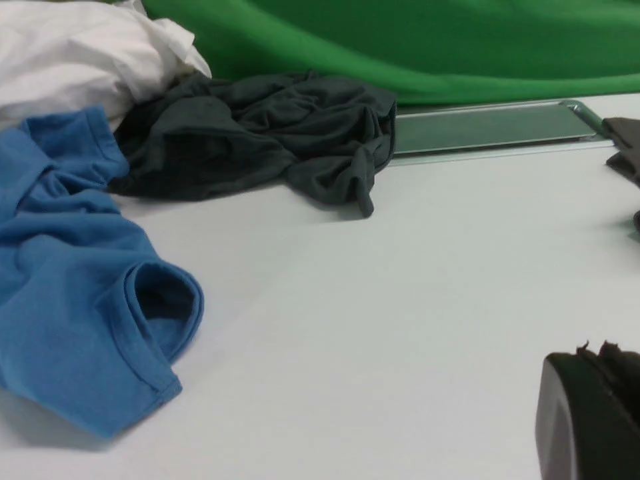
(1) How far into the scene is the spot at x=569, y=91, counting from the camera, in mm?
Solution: 635 millimeters
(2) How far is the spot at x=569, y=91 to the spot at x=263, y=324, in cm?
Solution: 45.5 centimeters
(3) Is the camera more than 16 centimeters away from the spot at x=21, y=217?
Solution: yes
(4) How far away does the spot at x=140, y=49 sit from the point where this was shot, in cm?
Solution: 51.0 centimeters
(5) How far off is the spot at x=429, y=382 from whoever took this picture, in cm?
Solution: 31.8 centimeters
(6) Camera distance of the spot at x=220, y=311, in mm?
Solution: 385 millimeters
